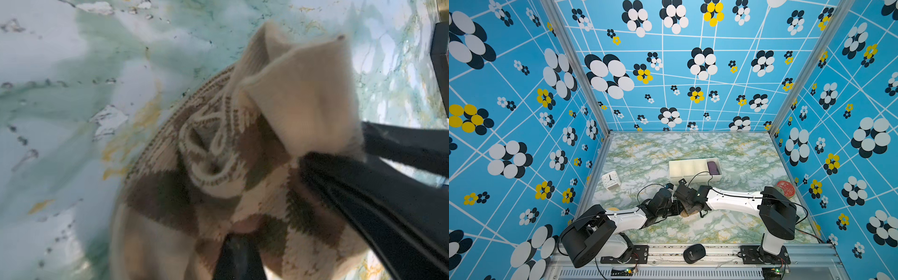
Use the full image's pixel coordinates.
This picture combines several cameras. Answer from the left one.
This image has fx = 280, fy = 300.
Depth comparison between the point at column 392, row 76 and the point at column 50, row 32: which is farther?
The point at column 392, row 76, I'd say.

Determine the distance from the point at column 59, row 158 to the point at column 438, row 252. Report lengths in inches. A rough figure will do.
Somewhere around 4 inches.

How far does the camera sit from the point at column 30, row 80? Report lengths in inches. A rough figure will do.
Roughly 3 inches from the viewpoint.

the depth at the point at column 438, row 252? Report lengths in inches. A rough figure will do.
Somewhere near 3 inches.

